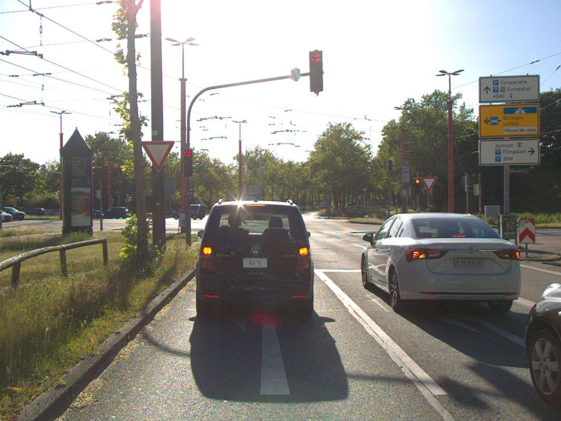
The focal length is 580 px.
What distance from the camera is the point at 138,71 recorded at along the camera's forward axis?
40.5 feet

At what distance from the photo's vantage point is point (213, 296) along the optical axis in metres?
7.98

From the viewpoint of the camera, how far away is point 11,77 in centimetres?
2185

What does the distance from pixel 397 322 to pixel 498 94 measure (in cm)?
1699

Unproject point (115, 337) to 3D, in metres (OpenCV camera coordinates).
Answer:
(-1.78, 1.31, 6.26)

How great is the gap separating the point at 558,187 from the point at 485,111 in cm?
5067

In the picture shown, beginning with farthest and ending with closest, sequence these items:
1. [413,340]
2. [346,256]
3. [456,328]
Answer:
[346,256]
[456,328]
[413,340]

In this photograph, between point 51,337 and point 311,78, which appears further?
point 311,78

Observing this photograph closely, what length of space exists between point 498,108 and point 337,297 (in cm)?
1528

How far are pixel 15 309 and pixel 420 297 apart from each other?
533 centimetres

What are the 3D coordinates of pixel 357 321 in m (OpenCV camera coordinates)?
(1.07, 1.47, 8.19)

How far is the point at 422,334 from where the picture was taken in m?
7.40

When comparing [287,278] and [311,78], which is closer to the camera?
[287,278]

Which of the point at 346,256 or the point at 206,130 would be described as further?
the point at 206,130

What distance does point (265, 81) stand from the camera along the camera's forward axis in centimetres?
1747

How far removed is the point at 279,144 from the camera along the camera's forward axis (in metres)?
36.8

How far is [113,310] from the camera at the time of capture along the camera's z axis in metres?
7.57

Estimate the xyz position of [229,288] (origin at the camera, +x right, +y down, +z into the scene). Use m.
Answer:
(-0.69, 1.00, 7.85)

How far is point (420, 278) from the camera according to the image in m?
8.32

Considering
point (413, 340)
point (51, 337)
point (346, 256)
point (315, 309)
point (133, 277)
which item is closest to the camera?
point (51, 337)

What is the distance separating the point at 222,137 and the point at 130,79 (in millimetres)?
20560

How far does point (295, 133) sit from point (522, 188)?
152 feet

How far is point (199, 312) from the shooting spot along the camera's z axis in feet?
28.7
